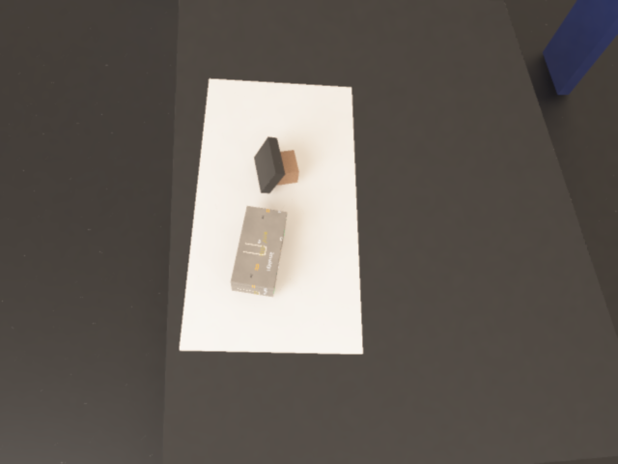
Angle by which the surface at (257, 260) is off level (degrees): 0 deg
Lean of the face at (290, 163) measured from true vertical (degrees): 90 deg
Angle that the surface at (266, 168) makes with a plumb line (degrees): 24 deg
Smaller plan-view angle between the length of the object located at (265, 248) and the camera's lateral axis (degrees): 82 deg
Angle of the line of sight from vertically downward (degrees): 26 deg
